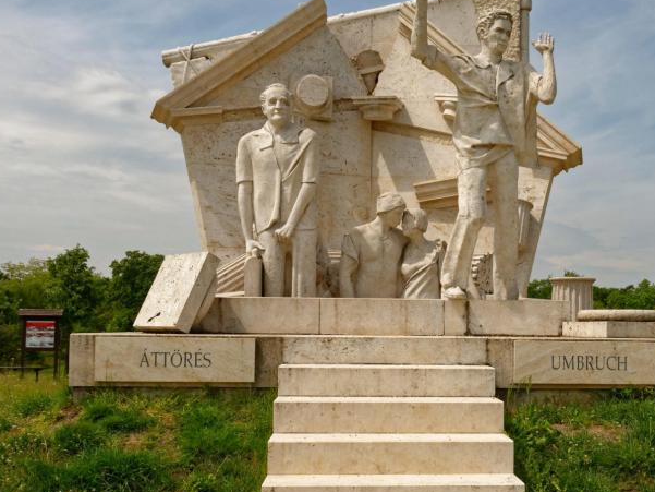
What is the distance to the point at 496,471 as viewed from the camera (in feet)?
16.4

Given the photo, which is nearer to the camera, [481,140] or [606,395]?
[606,395]

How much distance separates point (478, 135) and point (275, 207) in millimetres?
2210

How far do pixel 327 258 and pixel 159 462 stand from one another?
407 centimetres

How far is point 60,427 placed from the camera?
6162 mm

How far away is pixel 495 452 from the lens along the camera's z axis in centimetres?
506

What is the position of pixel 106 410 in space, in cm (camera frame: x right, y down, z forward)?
(-168, 127, 634)

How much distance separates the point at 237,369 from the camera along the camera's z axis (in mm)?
6533

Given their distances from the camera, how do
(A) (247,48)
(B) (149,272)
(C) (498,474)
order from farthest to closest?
(B) (149,272) > (A) (247,48) > (C) (498,474)

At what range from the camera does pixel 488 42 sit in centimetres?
794

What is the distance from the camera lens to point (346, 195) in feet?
35.6

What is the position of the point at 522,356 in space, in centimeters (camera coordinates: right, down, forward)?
(160, 90, 641)

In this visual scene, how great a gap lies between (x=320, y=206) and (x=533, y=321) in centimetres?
409

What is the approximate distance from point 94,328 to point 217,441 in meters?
31.5

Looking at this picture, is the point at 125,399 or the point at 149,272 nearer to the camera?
the point at 125,399

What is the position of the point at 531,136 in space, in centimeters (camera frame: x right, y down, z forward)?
(209, -112, 813)

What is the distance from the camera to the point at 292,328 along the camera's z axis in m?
7.45

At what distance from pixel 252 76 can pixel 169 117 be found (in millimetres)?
1203

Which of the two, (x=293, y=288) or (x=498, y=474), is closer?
(x=498, y=474)

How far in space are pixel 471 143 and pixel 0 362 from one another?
29035 millimetres

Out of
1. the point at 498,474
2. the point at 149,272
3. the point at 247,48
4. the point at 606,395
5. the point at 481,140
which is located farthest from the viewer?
the point at 149,272

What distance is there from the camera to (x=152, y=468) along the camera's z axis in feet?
18.0

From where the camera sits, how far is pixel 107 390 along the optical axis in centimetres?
669
